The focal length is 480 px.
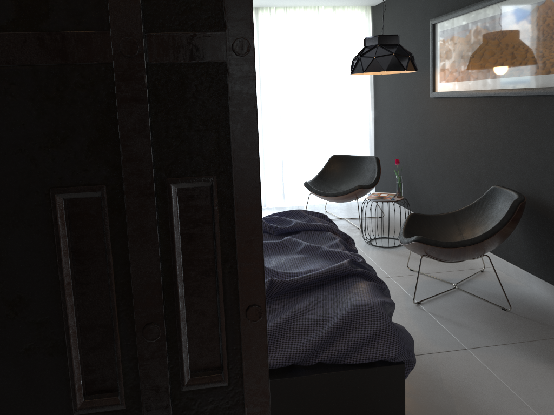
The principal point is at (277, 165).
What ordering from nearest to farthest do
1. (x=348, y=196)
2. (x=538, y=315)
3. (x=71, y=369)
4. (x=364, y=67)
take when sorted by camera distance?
(x=71, y=369) < (x=538, y=315) < (x=364, y=67) < (x=348, y=196)

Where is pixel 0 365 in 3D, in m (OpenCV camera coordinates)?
(-0.32, 0.24, 0.56)

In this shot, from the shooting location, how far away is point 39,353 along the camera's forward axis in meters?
0.57

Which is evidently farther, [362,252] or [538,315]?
[362,252]

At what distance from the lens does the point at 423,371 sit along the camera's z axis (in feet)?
7.82

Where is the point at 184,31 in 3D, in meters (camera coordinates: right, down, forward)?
(-0.11, -0.16, 0.57)

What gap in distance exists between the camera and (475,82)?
3.85 meters

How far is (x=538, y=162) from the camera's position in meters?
3.19

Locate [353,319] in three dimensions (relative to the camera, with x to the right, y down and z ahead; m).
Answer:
(0.31, 0.62, 1.92)

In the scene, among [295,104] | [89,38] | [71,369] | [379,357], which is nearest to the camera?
[89,38]

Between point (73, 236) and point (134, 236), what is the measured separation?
75mm

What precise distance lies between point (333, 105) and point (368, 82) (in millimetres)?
537

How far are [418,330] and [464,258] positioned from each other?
24.0 inches

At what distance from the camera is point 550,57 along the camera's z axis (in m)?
3.01

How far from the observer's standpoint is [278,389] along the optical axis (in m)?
1.79

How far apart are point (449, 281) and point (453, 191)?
3.49ft

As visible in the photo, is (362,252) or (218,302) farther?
(362,252)

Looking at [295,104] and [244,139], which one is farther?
[295,104]

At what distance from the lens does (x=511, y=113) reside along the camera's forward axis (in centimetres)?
344

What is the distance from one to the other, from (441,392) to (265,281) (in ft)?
3.22

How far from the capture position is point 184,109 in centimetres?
58

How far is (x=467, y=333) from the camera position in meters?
2.74

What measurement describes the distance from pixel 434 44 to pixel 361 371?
3455mm
